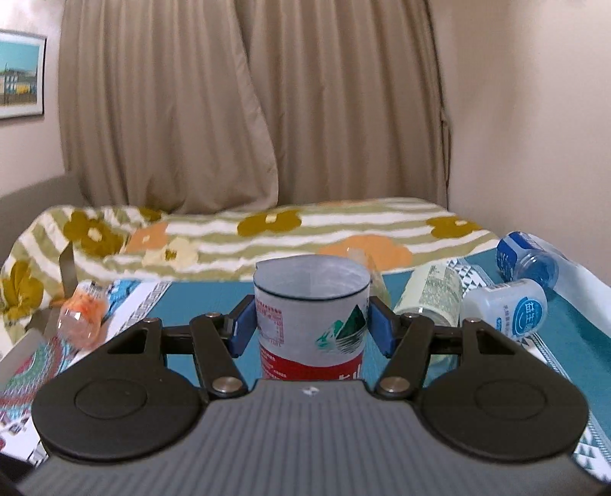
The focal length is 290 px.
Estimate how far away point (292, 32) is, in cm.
112.7
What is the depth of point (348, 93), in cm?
125.7
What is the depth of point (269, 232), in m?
1.020
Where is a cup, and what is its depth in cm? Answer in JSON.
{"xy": [311, 318], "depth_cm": 10.6}
